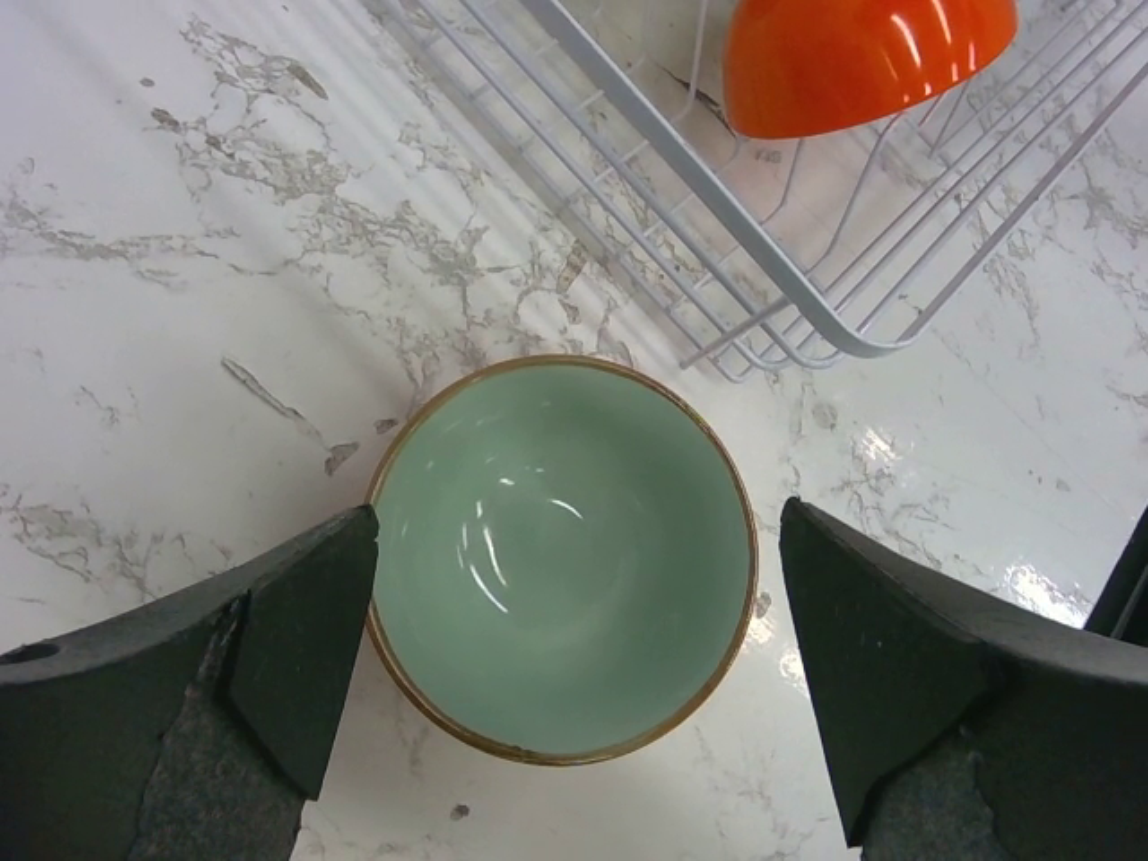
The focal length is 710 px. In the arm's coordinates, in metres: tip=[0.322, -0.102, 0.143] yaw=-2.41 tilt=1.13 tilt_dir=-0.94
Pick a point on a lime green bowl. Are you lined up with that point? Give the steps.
Lime green bowl: at (567, 574)
Going straight down, the gripper lands at: (521, 553)
Error right in the image ≈ 0.017 m
Error up in the image ≈ -0.008 m
Image right, in the arm's axes = (cos(yaw), sin(yaw)) = (cos(-2.41), sin(-2.41)) = (-0.744, -0.668)
Image up, in the arm's axes = (-sin(yaw), cos(yaw)) = (0.668, -0.744)
Move = error right × image right + error up × image up = 0.017 × (-0.744, -0.668) + (-0.008) × (0.668, -0.744) = (-0.018, -0.005) m
New position = tip + move = (0.322, -0.102) + (-0.018, -0.005) = (0.304, -0.107) m
Length of the move = √((-0.018)² + (-0.005)²) = 0.019 m
Lined up (within 0.02 m)? 0.019 < 0.02, so yes
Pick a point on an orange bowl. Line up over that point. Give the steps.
Orange bowl: at (815, 67)
Going straight down, the gripper lands at: (521, 553)
Error right in the image ≈ 0.096 m
Error up in the image ≈ 0.169 m
Image right, in the arm's axes = (cos(yaw), sin(yaw)) = (cos(-2.41), sin(-2.41)) = (-0.744, -0.668)
Image up, in the arm's axes = (-sin(yaw), cos(yaw)) = (0.668, -0.744)
Move = error right × image right + error up × image up = 0.096 × (-0.744, -0.668) + 0.169 × (0.668, -0.744) = (0.041, -0.190) m
New position = tip + move = (0.322, -0.102) + (0.041, -0.190) = (0.363, -0.292) m
Length of the move = √(0.041² + (-0.190)²) = 0.194 m
Lined up before the move (within 0.02 m)? 0.194 ≥ 0.02, so no
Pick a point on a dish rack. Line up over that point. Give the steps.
Dish rack: at (811, 252)
Going straight down, the gripper lands at: (521, 553)
Error right in the image ≈ 0.145 m
Error up in the image ≈ 0.149 m
Image right, in the arm's axes = (cos(yaw), sin(yaw)) = (cos(-2.41), sin(-2.41)) = (-0.744, -0.668)
Image up, in the arm's axes = (-sin(yaw), cos(yaw)) = (0.668, -0.744)
Move = error right × image right + error up × image up = 0.145 × (-0.744, -0.668) + 0.149 × (0.668, -0.744) = (-0.008, -0.208) m
New position = tip + move = (0.322, -0.102) + (-0.008, -0.208) = (0.314, -0.310) m
Length of the move = √((-0.008)² + (-0.208)²) = 0.208 m
Lined up before the move (within 0.02 m)? 0.208 ≥ 0.02, so no
